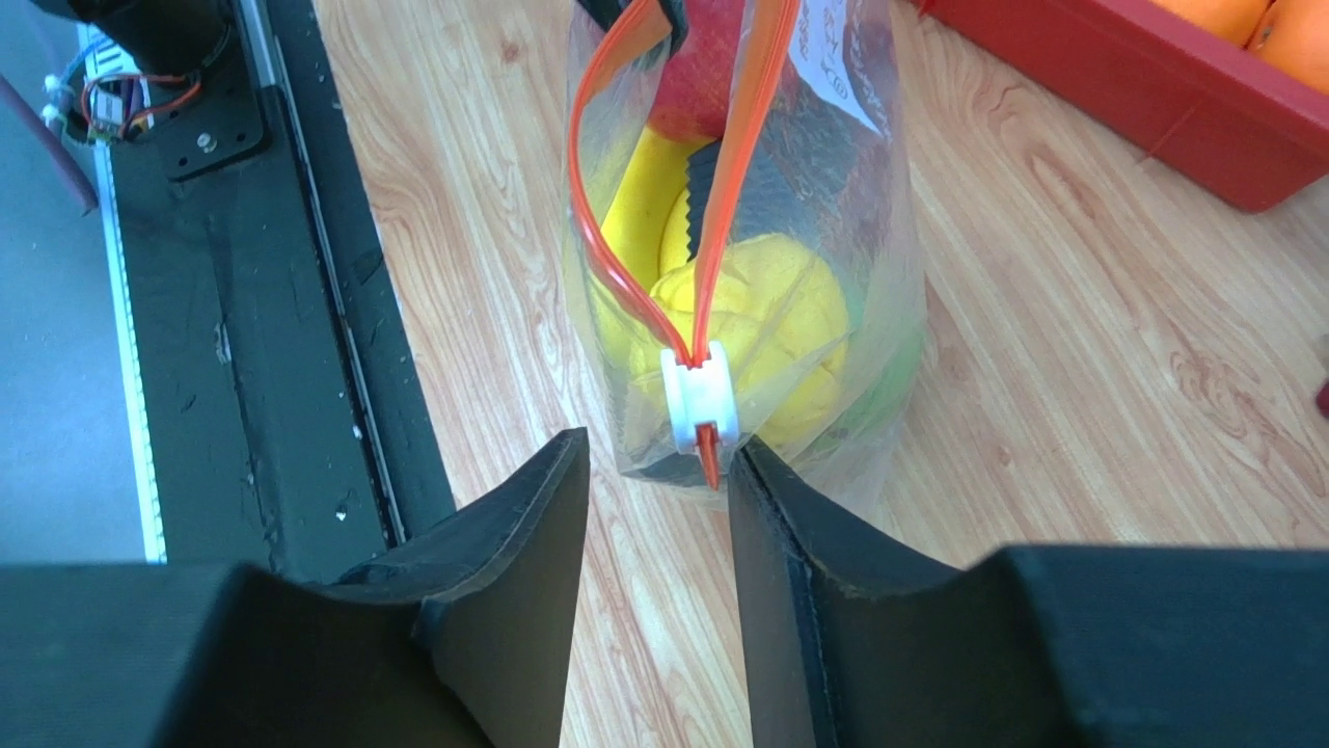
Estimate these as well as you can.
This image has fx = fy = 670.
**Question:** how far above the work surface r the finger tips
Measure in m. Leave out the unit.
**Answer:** 0.188

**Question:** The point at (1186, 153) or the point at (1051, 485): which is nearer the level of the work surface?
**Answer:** point at (1051, 485)

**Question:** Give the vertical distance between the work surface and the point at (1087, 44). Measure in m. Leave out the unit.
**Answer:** 0.047

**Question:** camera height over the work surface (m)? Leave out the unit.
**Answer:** 0.335

